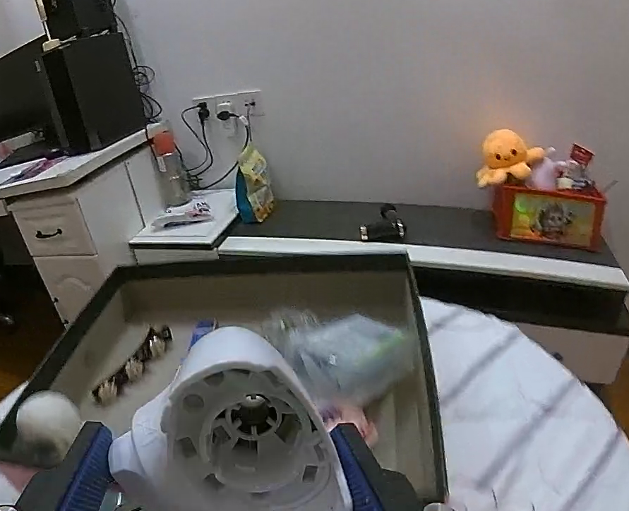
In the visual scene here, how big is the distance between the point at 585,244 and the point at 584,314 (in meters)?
0.203

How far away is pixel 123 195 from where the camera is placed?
1245mm

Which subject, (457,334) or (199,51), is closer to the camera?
(457,334)

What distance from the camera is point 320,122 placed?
4.431ft

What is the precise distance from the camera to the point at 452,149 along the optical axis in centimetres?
128.7

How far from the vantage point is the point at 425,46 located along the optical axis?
45.64 inches

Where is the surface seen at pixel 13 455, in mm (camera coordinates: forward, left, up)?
(198, 180, -120)

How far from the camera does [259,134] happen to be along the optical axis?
1418 millimetres

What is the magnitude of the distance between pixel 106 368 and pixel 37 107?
146.5 cm

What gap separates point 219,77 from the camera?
1.346 metres

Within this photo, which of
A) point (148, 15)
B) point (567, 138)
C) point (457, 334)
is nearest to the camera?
point (457, 334)

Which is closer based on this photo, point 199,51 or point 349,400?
point 349,400

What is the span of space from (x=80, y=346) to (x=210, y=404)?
0.956 ft

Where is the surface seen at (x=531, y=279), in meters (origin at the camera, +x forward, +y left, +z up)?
(1.016, -0.558, -0.040)

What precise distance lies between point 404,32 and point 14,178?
50.44 inches

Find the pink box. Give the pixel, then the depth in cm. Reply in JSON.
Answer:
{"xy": [427, 404], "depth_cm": 24.3}

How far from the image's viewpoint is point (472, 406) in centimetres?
28.6

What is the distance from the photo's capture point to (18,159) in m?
1.411
